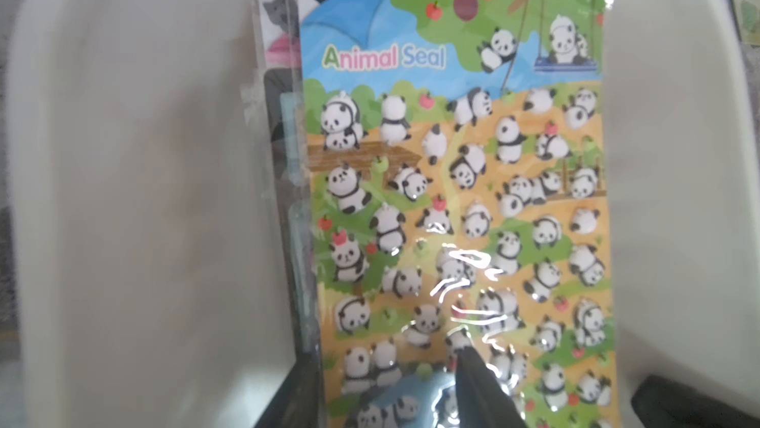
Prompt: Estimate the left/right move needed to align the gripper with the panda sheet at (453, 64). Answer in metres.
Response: 0.017 to the right

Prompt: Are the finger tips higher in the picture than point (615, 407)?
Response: yes

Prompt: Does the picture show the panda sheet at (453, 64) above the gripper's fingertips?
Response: yes

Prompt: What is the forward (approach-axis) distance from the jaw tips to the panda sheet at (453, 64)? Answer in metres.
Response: 0.032

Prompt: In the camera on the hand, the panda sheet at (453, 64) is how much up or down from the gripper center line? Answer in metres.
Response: 0.070 up

